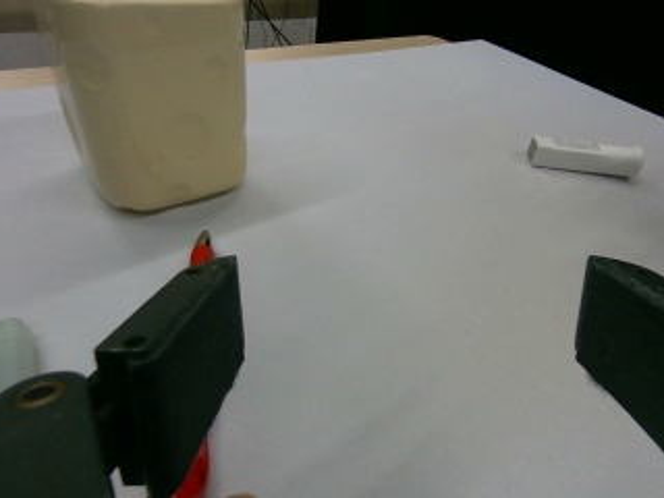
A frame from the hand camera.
Tell me which of the point at x=181, y=179 and the point at x=42, y=306 is more distant from the lens.
point at x=181, y=179
Let me know the depth of the point at x=598, y=310. Answer in inches. Number only.
3.3
Under 18 in from the camera, the point at x=523, y=384? Answer yes or no.
yes
Give me the direct distance from the point at x=181, y=179 to the point at x=600, y=465. Answer in inches. Number only.
9.6
the point at x=262, y=262 further than 6 in from cam
Answer yes or no.
yes
Looking at this photo, what's the depth of the point at x=422, y=220 in inches? Number only.
11.4
